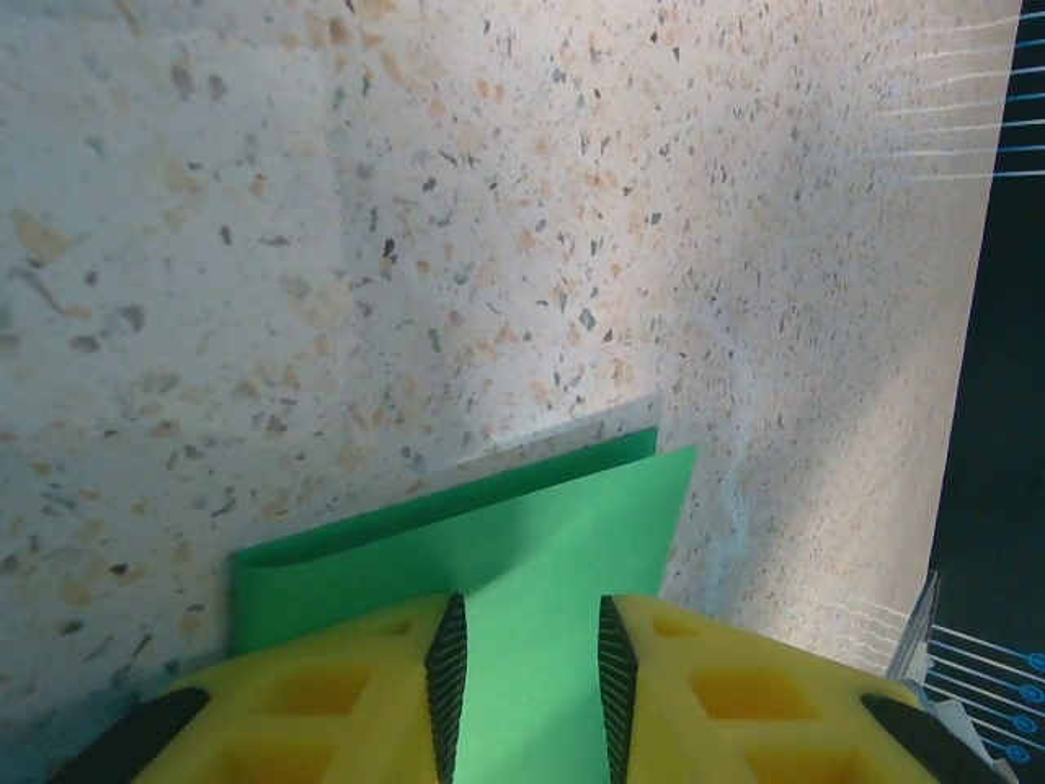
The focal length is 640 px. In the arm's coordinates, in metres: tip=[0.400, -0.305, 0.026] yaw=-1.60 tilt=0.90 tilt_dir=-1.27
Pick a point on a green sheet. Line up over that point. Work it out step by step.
Green sheet: at (534, 539)
Where the gripper would land: (468, 594)
Offset right in the picture ≈ 0.016 m
Offset up in the picture ≈ 0.003 m
Picture right, in the arm's axes = (cos(yaw), sin(yaw)) = (cos(-1.60), sin(-1.60)) = (-0.029, -1.000)
Picture up, in the arm's axes = (-sin(yaw), cos(yaw)) = (1.000, -0.029)
Move = offset right · picture right + offset up · picture up = 0.016 · (-0.029, -1.000) + 0.003 · (1.000, -0.029) = (0.003, -0.016) m
New position = tip + move = (0.400, -0.305) + (0.003, -0.016) = (0.403, -0.321) m
Distance to move = √(0.003² + (-0.016)²) = 0.016 m
Lined up to begin with (within 0.02 m)? 0.016 < 0.02, so yes
